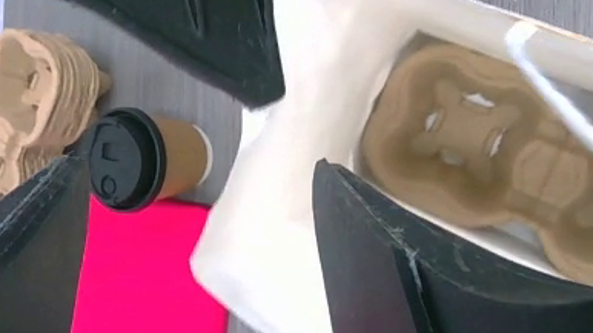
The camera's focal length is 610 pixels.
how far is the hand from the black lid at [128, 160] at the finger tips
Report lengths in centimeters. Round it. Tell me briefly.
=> Distance from the fingertips to the black lid at [128, 160]: 34cm.
